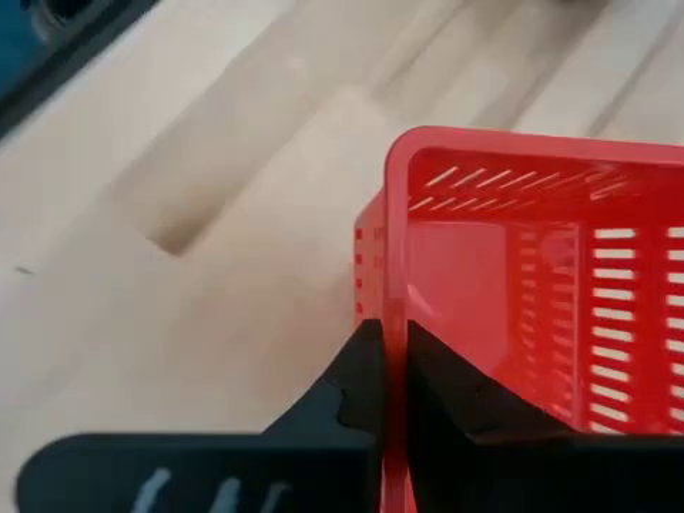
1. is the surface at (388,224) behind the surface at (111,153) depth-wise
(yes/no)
no
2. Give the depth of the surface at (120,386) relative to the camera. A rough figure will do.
About 205 mm from the camera.
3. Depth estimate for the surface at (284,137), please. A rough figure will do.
That's 237 mm.
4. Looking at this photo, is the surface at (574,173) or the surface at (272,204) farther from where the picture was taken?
Looks like the surface at (272,204).
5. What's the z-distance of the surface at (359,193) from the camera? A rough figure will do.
244 mm or so.
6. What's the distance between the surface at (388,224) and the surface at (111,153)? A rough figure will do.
I'd say 173 mm.
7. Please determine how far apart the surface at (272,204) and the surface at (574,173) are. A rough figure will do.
It's about 147 mm.
